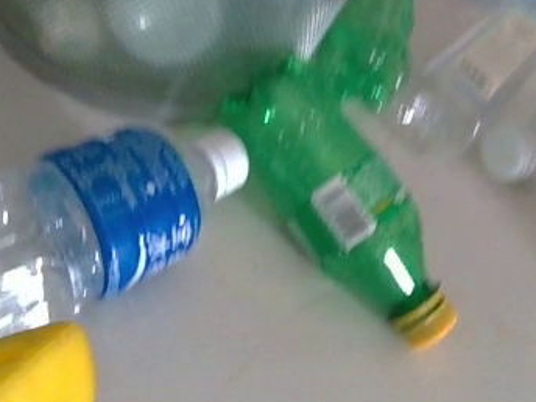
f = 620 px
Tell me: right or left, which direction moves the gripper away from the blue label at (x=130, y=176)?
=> Right.
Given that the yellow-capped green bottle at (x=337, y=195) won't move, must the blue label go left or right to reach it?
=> Right.
